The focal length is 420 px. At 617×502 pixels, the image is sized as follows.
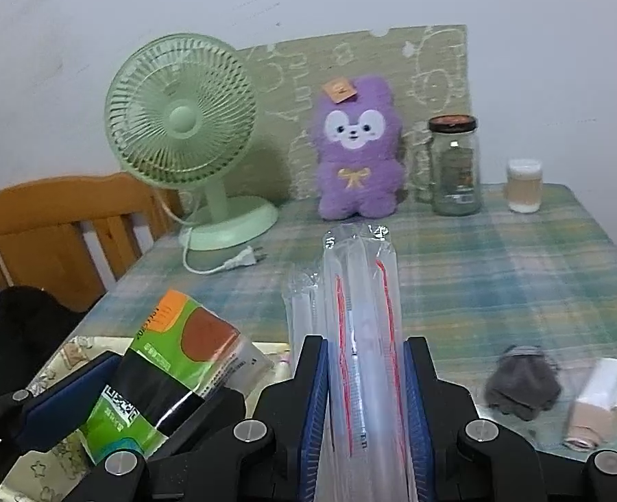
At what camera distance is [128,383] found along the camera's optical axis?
0.14 meters

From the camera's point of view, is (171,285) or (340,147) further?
(340,147)

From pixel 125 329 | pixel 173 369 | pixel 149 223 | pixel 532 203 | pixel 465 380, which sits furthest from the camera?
pixel 149 223

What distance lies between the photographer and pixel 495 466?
6.4cm

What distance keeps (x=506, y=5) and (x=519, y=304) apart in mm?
477

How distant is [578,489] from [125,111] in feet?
1.92

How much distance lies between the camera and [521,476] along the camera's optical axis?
0.197 ft

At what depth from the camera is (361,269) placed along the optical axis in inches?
5.25

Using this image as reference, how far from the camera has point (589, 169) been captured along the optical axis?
0.62 meters

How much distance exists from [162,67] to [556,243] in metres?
0.56

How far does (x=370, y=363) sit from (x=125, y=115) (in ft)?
1.71

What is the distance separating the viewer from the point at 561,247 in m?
0.47

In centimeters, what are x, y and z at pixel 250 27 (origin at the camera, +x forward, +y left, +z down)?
(63.5, 10.7, -37.2)

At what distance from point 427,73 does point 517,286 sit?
384mm

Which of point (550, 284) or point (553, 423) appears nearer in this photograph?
point (553, 423)

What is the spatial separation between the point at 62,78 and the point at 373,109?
2.154 feet

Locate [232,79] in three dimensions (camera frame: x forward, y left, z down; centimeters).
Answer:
(52.2, 10.5, -22.4)

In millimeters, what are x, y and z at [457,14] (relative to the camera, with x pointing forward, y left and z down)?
(559, -224, -375)

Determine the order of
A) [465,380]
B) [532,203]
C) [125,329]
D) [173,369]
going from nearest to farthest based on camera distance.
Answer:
[173,369], [465,380], [125,329], [532,203]

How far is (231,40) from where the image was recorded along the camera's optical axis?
65.0 centimetres

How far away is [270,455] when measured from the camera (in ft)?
0.26

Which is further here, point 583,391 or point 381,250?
point 583,391

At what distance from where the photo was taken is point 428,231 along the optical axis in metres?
0.57
